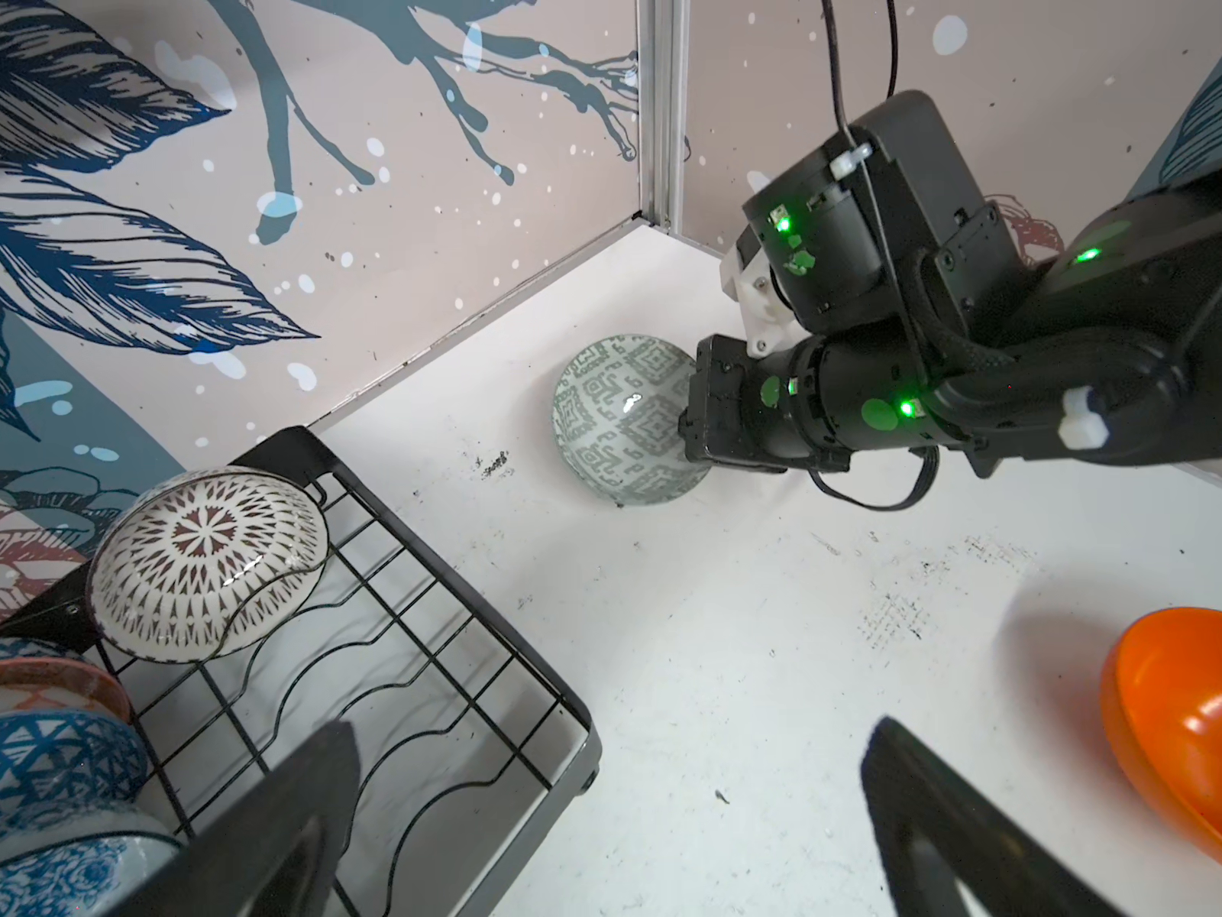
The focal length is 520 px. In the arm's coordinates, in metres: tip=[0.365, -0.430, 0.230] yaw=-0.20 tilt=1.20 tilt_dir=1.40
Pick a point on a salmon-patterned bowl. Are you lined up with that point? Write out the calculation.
Salmon-patterned bowl: at (9, 696)
Going straight down, the gripper lands at: (629, 872)
Error right in the picture ≈ -0.270 m
Error up in the picture ≈ 0.053 m
Picture right, in the arm's axes = (cos(yaw), sin(yaw)) = (cos(-0.20), sin(-0.20)) = (0.980, -0.199)
Picture up, in the arm's axes = (-sin(yaw), cos(yaw)) = (0.199, 0.980)
Move = error right * picture right + error up * picture up = -0.270 * (0.980, -0.199) + 0.053 * (0.199, 0.980) = (-0.254, 0.106) m
Target = tip + move = (0.365, -0.430) + (-0.254, 0.106) = (0.111, -0.324) m
Length of the move = sqrt((-0.254)^2 + 0.106^2) = 0.275 m
Lined up (within 0.02 m)? 0.275 >= 0.02, so no
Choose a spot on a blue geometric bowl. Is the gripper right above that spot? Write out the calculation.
Blue geometric bowl: at (9, 766)
Going straight down, the gripper lands at: (629, 872)
Error right in the picture ≈ -0.252 m
Error up in the picture ≈ 0.029 m
Picture right, in the arm's axes = (cos(yaw), sin(yaw)) = (cos(-0.20), sin(-0.20)) = (0.980, -0.199)
Picture up, in the arm's axes = (-sin(yaw), cos(yaw)) = (0.199, 0.980)
Move = error right * picture right + error up * picture up = -0.252 * (0.980, -0.199) + 0.029 * (0.199, 0.980) = (-0.241, 0.079) m
Target = tip + move = (0.365, -0.430) + (-0.241, 0.079) = (0.124, -0.351) m
Length of the move = sqrt((-0.241)^2 + 0.079^2) = 0.254 m
Lined up (within 0.02 m)? 0.254 >= 0.02, so no
